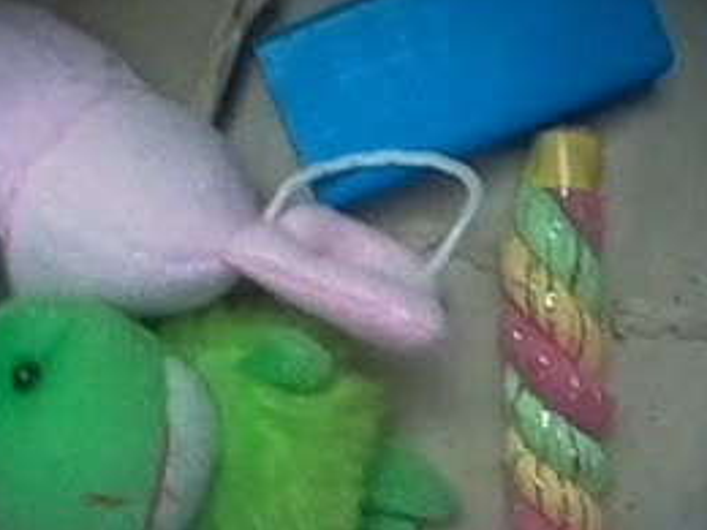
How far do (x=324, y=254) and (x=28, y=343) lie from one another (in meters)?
0.046

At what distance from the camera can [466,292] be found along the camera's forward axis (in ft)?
0.576

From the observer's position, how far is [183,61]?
168 mm

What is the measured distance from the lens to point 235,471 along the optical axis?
138 mm

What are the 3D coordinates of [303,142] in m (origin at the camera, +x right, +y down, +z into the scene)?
(-0.009, -0.021, 0.157)

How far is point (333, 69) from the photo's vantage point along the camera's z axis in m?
0.157

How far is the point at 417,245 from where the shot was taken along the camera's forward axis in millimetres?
164

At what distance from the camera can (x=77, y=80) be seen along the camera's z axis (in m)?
0.136

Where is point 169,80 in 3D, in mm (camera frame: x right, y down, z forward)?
(-34, -34, 168)

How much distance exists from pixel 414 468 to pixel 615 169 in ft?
0.225

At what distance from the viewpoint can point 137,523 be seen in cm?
12.1

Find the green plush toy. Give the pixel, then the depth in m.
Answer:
(178, 460), 0.125 m

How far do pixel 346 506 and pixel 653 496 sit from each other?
65 mm

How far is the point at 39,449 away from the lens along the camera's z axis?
118mm

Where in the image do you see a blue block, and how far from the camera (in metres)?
(460, 53), 0.156 metres

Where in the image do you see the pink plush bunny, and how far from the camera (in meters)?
(66, 186), 0.129 meters

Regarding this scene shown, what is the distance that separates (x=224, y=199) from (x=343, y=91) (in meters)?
0.035

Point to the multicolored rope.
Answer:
(556, 460)
